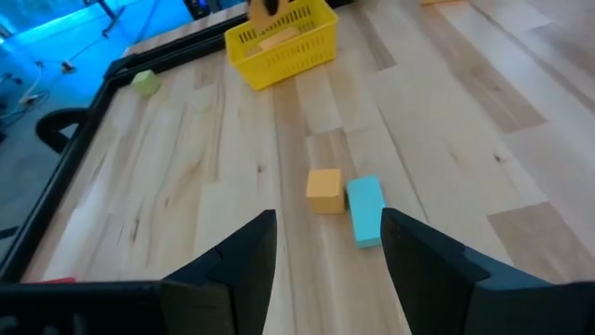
Report the point-to-point distance between pixel (440, 203) and pixel (229, 108). Answer in millimetres. Tell me briefly.
Looks like 308 mm.

Which is farther from the spot the photo was taken from, pixel (440, 203) or pixel (442, 255)? Tell me briefly.
It's pixel (440, 203).

Give the 3D distance separating pixel (273, 294) and pixel (501, 115). Answer in millimetres. Tell me briefly.
Around 269 mm.

